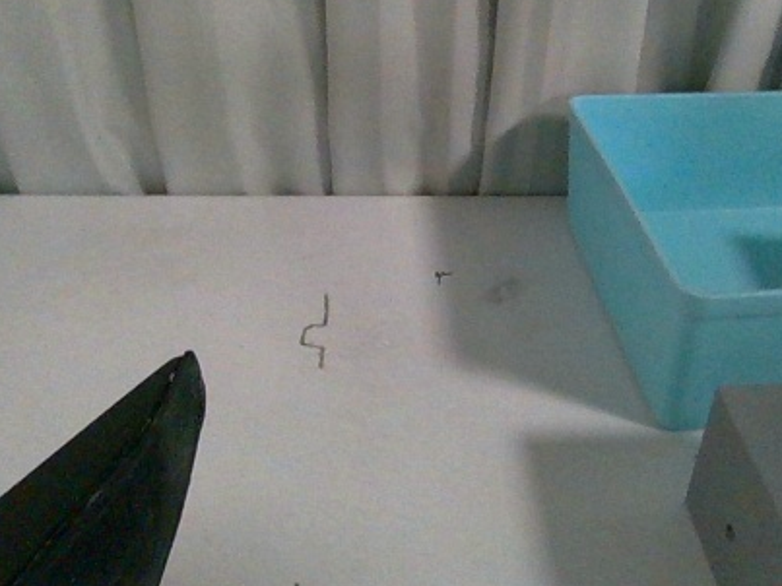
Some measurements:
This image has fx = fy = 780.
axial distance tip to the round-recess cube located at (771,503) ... 12 centimeters
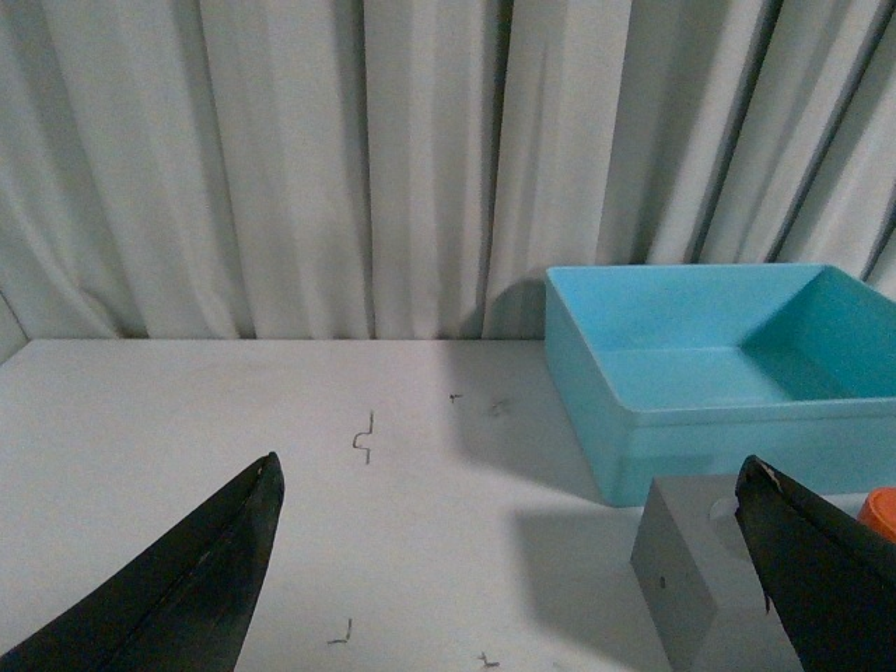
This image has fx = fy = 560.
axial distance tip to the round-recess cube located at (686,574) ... 12 centimeters
